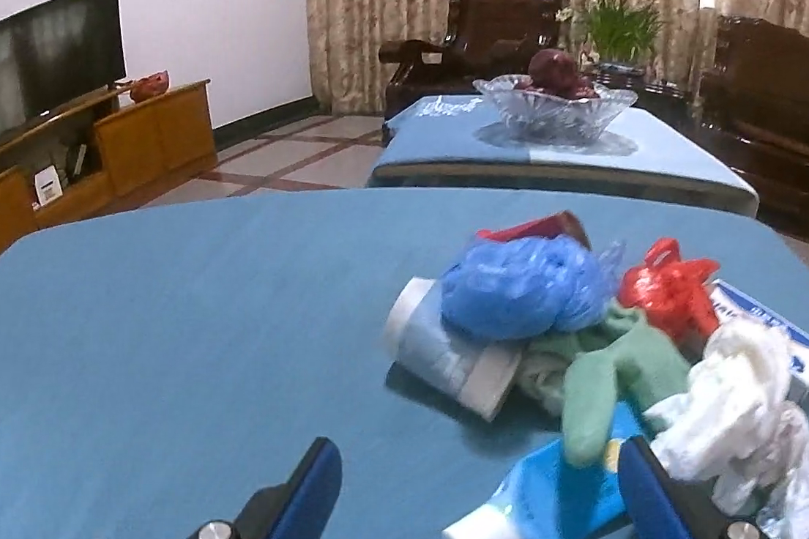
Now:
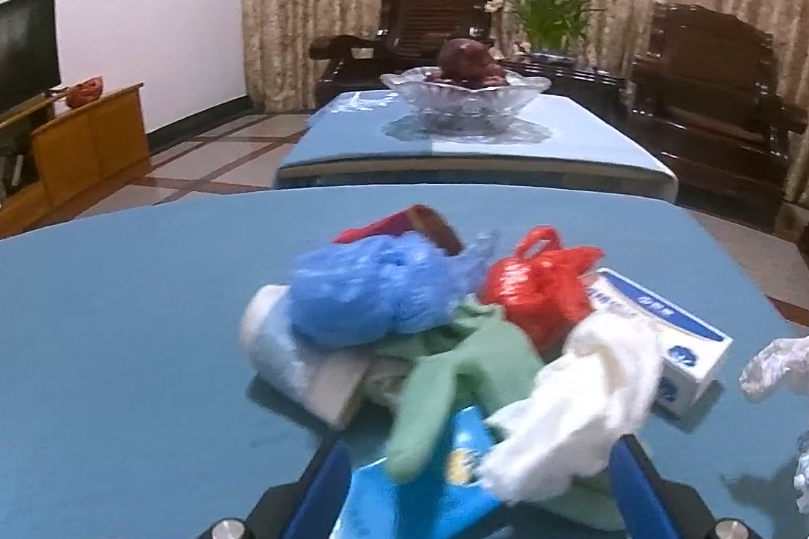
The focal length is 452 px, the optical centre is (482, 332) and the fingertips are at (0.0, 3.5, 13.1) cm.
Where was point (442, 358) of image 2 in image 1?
[599, 355]
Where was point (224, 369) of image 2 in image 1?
[354, 358]
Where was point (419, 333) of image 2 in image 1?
[576, 331]
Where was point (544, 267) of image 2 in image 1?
[674, 276]
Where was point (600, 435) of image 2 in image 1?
[752, 422]
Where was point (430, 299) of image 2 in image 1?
[591, 300]
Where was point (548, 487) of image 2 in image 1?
[714, 467]
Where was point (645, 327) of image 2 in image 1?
[775, 332]
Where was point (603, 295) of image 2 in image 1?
[721, 305]
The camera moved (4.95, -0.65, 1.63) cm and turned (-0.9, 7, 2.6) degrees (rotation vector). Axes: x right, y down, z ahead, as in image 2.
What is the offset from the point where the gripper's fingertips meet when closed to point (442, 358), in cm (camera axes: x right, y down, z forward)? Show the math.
In image 1: (599, 355)
Lens distortion: small
With the camera's turn undone = (599, 355) rotated by (0.9, -7, -2.6) degrees = (542, 343)
Shift in x = 542 − 442 = 100 px
Pixels from centre = 542 − 482 = 60 px
Depth = (focal length × move right − pixels from centre × move ahead) / shift = (452 × 4.95 − 60 × 1.63) / 100 = (2237.4 − 97.8) / 100 = 2139.6 / 100 = 21.4 cm
Right of the camera = (x − centre x) × depth / focal length = (442 − 482) × 21.4 / 452 = -1.9 cm
Down from the camera = (y − centre y) × depth / focal length = (358 − 332) × 21.4 / 452 = 1.2 cm
From the fingertips = (right, down, depth) − fingertips = (-1.9, 1.2, 21.4) − (0.0, 3.5, 13.1) = (-1.9, -2.3, 8.3) cm
Between the fingers? no
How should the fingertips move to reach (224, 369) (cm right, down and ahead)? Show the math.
In image 1: (354, 358)
Lens distortion: too large to triangulate
Depth ≈ 25.2 cm
Right of the camera ≈ -16.4 cm
Down from the camera ≈ 2.3 cm
From the fingertips = (right, down, depth) − fingertips = (-16.4, 2.3, 25.2) − (0.0, 3.5, 13.1) = (-16.4, -1.2, 12.1) cm
Between the fingers? no
